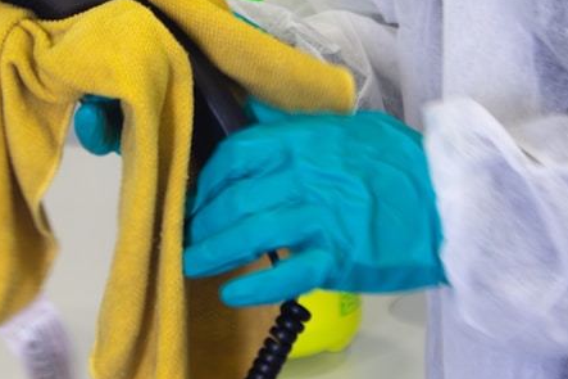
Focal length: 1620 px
Q: Check whether the teal rubber glove at pixel [316, 208] measures more than 230 mm from side to side. Write 1 for yes and 0 for no.
A: 0
Q: Depth of the teal rubber glove at pixel [316, 208] from the viewer (millimetres)? No need to be exact.
A: 885
